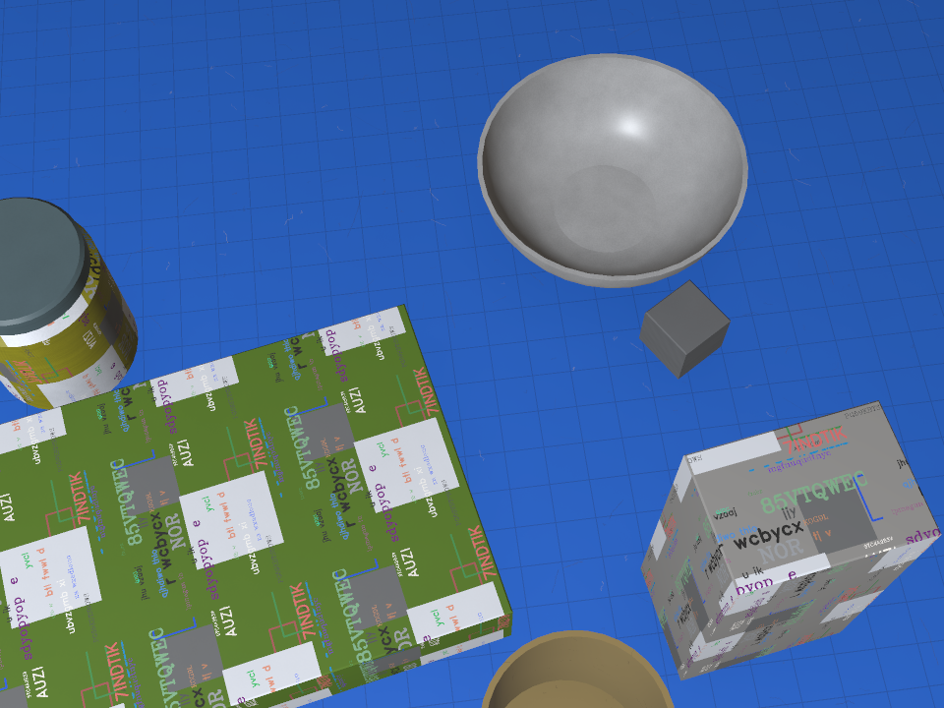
> How long would a straight line from the box at (x=783, y=538) to the bowl at (x=612, y=169) be?
About 34.5 cm
> How far would I have to move to get from pixel (x=393, y=414) to the block at (x=683, y=328) in a straight line?
About 17.4 cm
> Seen from the camera, which is farther off, the bowl at (x=612, y=169) or the box at (x=783, y=538)?
The bowl
> Depth of the block at (x=683, y=328) from the viewer?
About 74.4 cm
> From the camera's point of view, which is nearer: pixel (x=197, y=354) or pixel (x=140, y=566)?
Pixel (x=140, y=566)
> So how far is pixel (x=111, y=397) from pixel (x=197, y=354)?
About 7.9 cm
> is the camera less than 100 cm away from pixel (x=661, y=469)
(yes/no)
Yes
> Give me the depth of pixel (x=393, y=414).
About 70.5 cm
